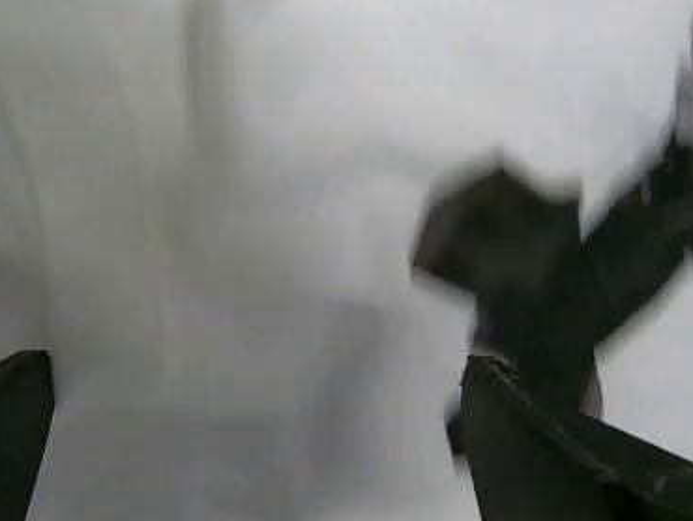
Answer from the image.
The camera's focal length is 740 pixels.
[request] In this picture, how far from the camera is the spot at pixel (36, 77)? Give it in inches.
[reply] ~5.7 inches
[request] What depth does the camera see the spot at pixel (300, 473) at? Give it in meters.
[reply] ~0.192 meters
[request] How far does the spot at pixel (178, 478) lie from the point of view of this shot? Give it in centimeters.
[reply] ~18.1 centimeters
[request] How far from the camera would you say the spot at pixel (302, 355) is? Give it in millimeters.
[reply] ~182 millimeters
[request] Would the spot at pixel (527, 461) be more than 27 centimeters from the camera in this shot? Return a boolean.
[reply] false
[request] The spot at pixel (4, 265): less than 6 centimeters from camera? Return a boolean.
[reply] false
